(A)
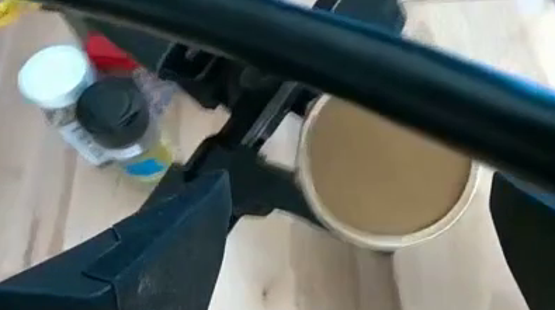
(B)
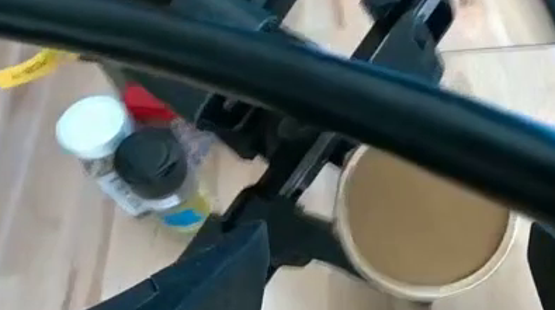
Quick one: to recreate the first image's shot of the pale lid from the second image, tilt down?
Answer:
yes
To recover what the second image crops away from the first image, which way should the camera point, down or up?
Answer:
down
